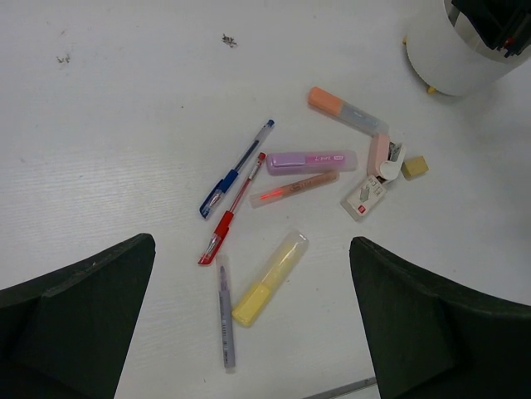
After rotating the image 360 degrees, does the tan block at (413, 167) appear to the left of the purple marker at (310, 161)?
no

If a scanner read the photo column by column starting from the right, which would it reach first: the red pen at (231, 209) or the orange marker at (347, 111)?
the orange marker

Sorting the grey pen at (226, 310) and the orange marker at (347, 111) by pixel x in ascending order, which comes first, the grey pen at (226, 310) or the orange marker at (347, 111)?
the grey pen

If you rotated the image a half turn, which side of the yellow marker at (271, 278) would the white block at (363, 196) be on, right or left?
left

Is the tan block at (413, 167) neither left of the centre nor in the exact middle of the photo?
yes

